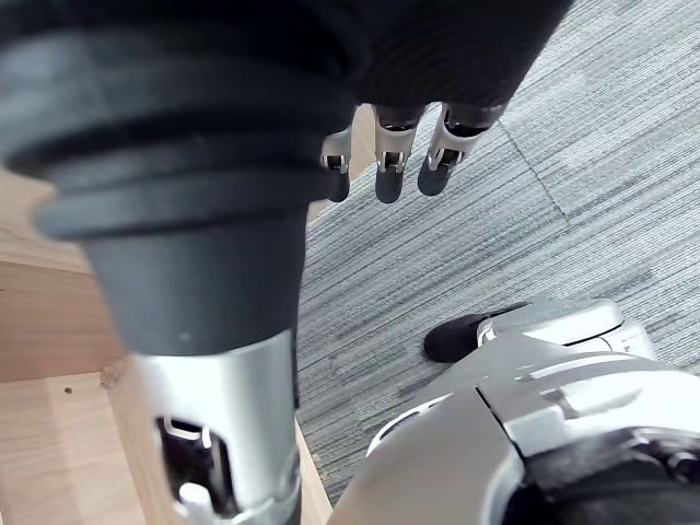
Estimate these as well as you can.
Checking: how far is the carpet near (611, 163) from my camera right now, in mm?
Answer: Roughly 527 millimetres.
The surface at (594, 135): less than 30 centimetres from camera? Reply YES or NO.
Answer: NO
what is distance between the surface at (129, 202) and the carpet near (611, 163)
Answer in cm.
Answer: Roughly 69.5 centimetres in a straight line.
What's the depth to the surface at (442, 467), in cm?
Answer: About 9.0 centimetres from the camera.
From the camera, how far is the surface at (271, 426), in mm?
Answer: Around 63 millimetres.
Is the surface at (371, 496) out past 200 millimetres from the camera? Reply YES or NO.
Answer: NO
